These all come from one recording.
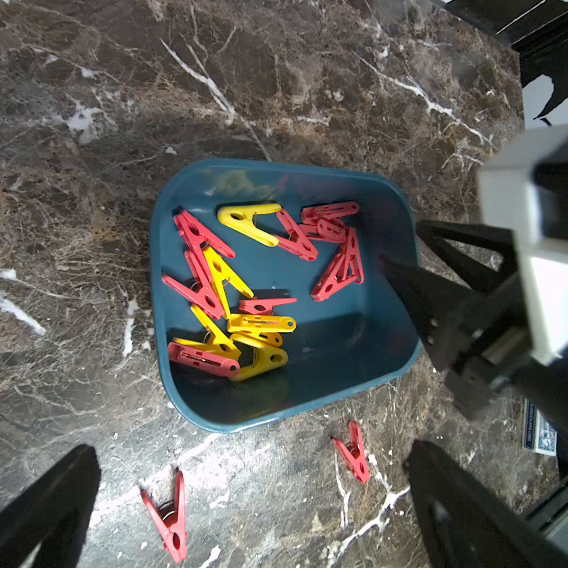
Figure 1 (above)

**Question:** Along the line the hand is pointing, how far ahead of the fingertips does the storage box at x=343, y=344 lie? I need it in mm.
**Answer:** 198

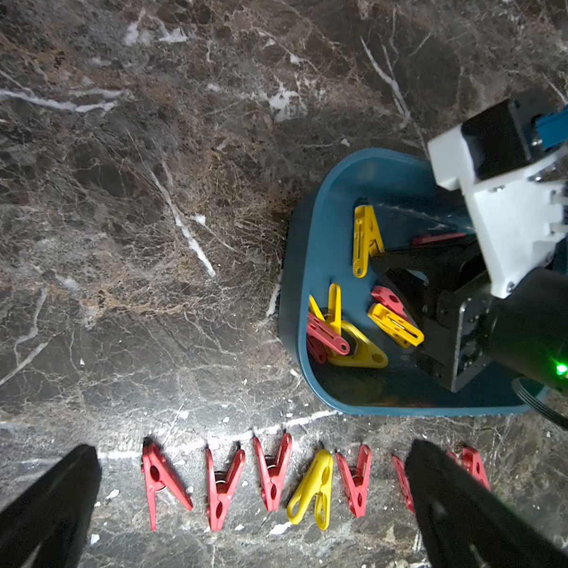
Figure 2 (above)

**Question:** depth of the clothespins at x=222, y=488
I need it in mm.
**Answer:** 245

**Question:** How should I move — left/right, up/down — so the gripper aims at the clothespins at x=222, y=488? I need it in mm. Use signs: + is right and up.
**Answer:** -21, -159

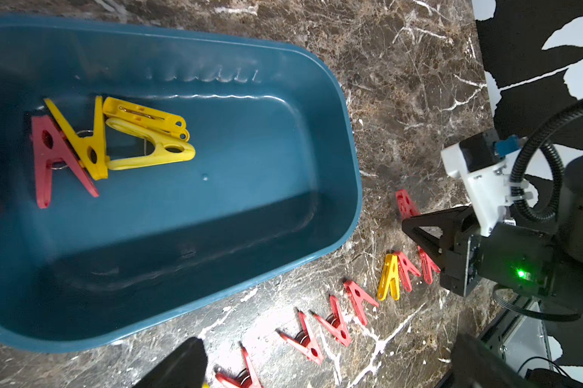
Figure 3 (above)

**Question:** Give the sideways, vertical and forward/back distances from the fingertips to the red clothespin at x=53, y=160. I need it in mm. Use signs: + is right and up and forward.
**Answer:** -183, 35, 102

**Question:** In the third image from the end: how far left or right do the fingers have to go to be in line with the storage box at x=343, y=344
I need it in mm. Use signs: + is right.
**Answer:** 96

